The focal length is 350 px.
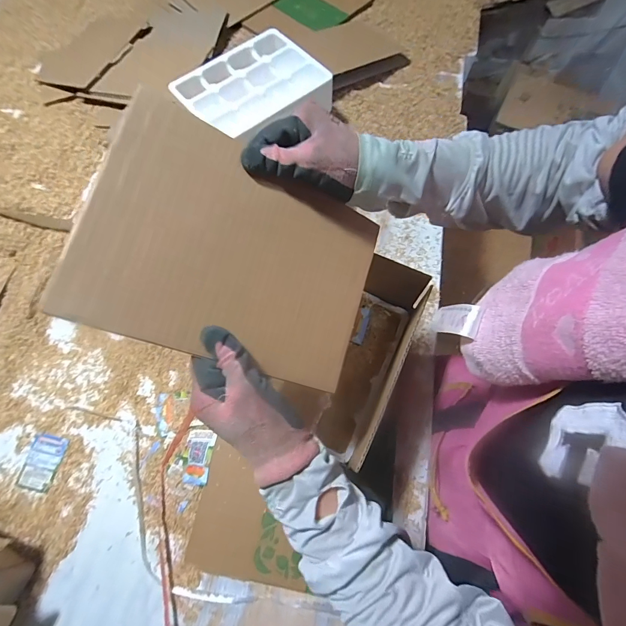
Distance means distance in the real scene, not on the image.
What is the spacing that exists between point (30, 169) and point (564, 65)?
1963 millimetres

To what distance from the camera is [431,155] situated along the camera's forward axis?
0.993 feet

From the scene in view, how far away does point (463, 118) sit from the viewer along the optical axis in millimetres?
708

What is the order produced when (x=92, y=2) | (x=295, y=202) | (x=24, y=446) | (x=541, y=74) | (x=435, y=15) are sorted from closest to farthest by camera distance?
(x=295, y=202)
(x=24, y=446)
(x=435, y=15)
(x=92, y=2)
(x=541, y=74)

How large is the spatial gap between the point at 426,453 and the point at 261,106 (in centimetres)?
65.6

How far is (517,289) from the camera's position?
0.262 metres

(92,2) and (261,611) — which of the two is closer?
(261,611)

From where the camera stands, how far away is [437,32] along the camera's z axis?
0.797m

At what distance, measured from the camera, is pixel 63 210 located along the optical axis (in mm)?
676

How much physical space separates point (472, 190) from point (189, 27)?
0.917 m

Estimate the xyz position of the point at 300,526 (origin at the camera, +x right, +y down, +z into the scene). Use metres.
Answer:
(-0.009, 0.150, 0.248)

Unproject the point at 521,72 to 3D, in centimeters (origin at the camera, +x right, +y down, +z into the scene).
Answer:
(91.6, -105.6, 154.6)

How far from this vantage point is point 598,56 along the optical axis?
143.9 centimetres

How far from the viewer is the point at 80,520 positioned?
55.6cm

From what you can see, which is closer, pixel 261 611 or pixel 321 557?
pixel 321 557

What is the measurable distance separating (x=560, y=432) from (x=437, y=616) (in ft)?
0.501

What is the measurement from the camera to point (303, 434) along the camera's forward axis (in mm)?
277

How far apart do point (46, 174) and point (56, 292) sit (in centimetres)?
66.4

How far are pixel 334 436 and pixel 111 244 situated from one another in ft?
1.193

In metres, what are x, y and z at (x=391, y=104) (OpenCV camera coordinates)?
(0.166, -0.439, 0.739)

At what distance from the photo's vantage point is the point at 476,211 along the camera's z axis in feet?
1.146

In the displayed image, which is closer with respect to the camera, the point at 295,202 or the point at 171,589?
the point at 295,202

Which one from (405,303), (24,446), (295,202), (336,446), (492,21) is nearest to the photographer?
(295,202)
